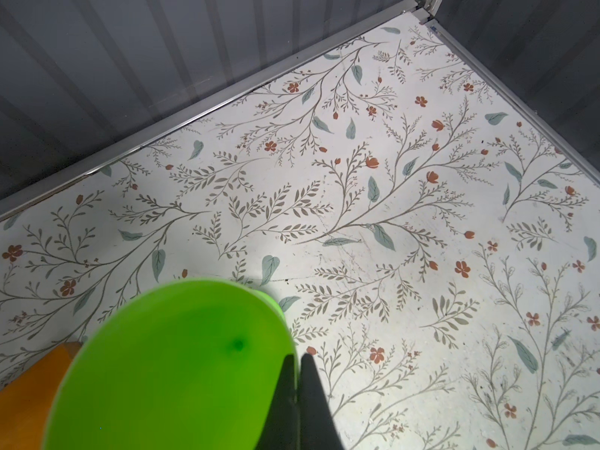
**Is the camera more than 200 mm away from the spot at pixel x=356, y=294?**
yes

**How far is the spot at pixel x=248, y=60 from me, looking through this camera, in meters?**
0.358 m

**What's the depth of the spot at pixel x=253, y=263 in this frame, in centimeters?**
27.2 cm

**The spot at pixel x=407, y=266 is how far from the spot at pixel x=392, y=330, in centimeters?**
6.5 cm

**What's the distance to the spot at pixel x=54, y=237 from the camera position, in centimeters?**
27.4 cm

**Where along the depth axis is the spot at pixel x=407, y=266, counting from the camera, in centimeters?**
27.5 cm

